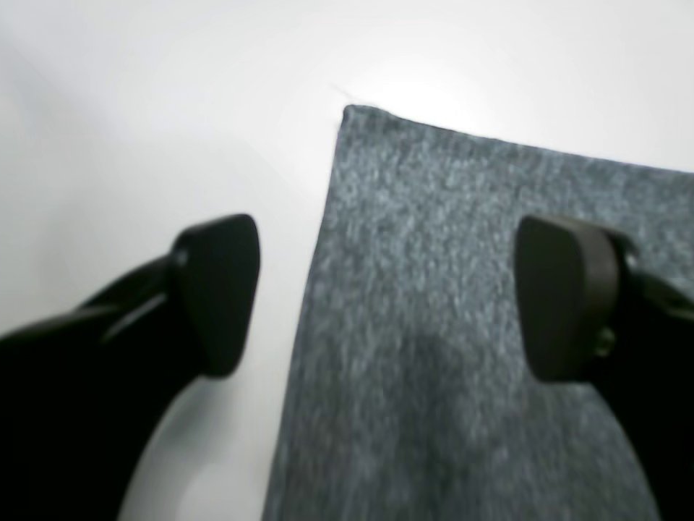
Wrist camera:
- Could you estimate how far point (403,244) is from the camera in m? Digits only.
= 0.184
- How much distance separates the camera from point (341,423) in m? Digits only.
= 0.168
- Judge whether point (30,107) lies more than 0.08 m away from the camera.
= yes
- Find the depth of point (98,102). I need it in m. Digits only.
= 0.194
